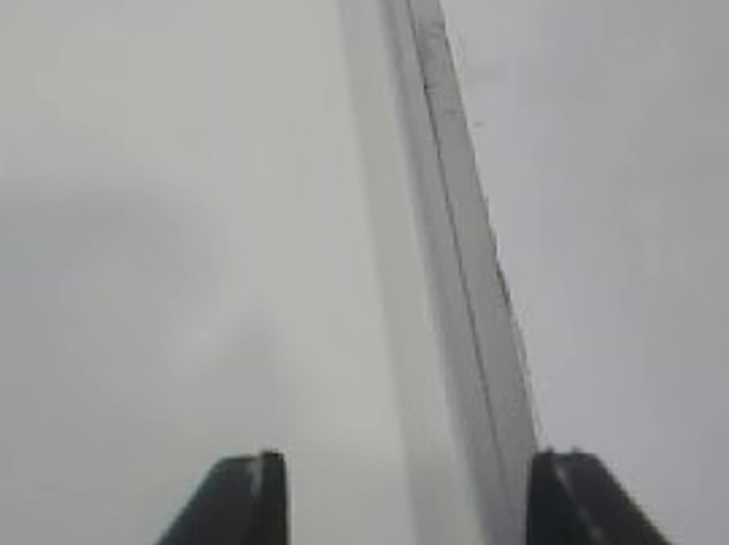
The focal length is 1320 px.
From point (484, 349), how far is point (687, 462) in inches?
2.53

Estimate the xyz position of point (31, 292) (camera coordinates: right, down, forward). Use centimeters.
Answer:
(-10.0, 0.6, 40.1)

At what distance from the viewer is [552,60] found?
0.451 meters

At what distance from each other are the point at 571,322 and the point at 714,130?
0.092 m

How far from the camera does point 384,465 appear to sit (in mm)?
367

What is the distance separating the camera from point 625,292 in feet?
1.296

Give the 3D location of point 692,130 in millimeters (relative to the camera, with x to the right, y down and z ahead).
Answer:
(108, -47, 431)

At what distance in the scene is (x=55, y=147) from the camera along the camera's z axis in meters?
0.434

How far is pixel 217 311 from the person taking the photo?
1.303 feet

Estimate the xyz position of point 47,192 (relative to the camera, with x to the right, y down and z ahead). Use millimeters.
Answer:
(-101, -26, 424)

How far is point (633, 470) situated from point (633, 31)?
170mm

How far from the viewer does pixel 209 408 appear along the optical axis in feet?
1.238

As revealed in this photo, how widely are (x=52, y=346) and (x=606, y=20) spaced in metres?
0.220

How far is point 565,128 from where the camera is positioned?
0.433m

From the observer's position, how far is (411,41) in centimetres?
45.8

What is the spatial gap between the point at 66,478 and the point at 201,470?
1.43 inches

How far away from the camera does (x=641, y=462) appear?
0.363 meters

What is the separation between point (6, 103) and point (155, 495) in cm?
15.7
